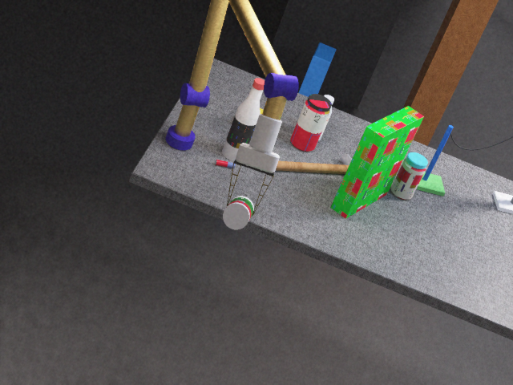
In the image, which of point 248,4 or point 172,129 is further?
point 172,129

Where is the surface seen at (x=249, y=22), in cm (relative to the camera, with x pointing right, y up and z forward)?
(-1.6, 39.1, 273.0)

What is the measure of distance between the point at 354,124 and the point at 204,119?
1.604 feet

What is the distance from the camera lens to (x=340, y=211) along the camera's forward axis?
3049mm

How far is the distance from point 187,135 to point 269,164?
479 mm

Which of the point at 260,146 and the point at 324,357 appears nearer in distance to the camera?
the point at 260,146

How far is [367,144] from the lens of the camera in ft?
9.64

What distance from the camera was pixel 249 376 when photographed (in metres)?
3.69

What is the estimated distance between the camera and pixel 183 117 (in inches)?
118.68

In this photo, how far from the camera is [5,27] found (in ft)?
16.05

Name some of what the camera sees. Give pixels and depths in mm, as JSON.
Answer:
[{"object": "box", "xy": [376, 161], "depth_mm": 2970}]

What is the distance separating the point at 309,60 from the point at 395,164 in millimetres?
2181

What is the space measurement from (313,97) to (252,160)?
616mm

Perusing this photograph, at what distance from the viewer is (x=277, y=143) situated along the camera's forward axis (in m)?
3.24

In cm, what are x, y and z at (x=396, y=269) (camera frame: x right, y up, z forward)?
(34.6, -19.1, 293.7)

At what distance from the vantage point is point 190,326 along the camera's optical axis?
3.79 metres

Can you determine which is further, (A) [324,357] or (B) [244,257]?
(B) [244,257]

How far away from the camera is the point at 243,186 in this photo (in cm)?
301.5
